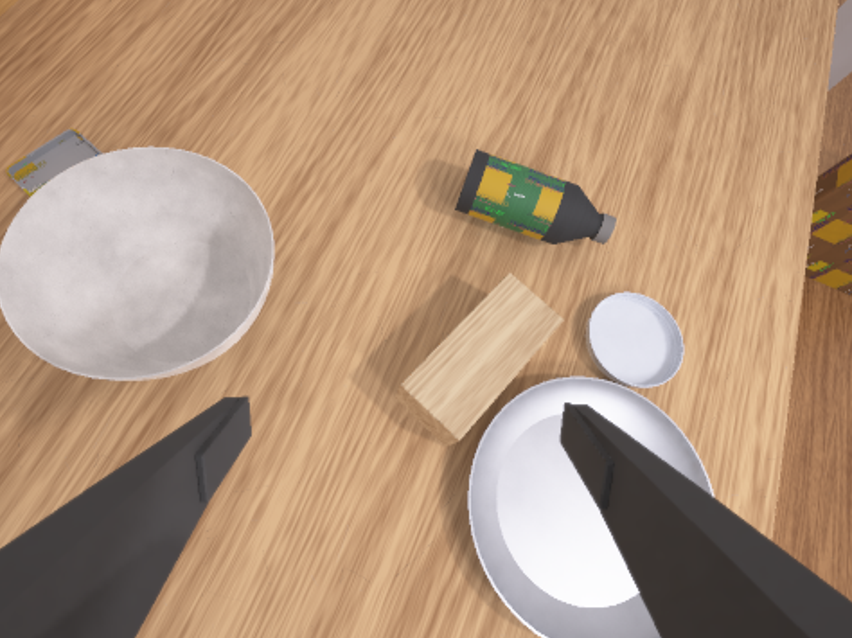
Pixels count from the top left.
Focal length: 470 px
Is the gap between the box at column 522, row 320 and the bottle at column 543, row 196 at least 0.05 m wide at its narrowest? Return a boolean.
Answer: True
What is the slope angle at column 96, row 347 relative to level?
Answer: About 66 deg.
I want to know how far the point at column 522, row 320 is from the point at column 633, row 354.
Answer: About 0.15 m.
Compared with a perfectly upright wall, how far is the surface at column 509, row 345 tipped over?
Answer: About 90 deg.
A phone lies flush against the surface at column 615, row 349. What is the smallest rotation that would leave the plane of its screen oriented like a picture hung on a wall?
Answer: About 90 deg.
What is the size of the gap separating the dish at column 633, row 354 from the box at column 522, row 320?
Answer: About 0.04 m.
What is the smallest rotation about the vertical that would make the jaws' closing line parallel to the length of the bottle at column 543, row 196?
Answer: About 17 deg.
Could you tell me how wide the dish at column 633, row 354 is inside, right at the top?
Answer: About 0.10 m.
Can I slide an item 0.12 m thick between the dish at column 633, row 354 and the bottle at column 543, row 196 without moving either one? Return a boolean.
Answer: False
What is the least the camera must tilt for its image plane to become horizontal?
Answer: About 21 deg.
